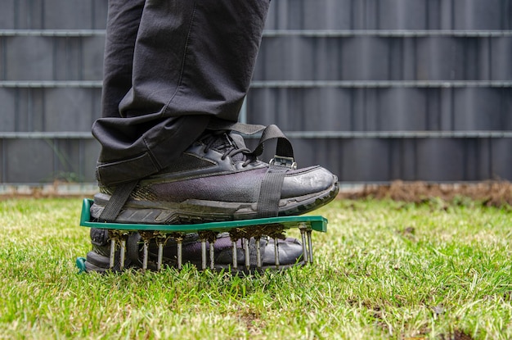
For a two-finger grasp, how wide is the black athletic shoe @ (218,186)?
10.8 cm.

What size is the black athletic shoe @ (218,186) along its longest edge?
29.4 cm.

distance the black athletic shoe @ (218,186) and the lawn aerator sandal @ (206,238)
6.6 cm.

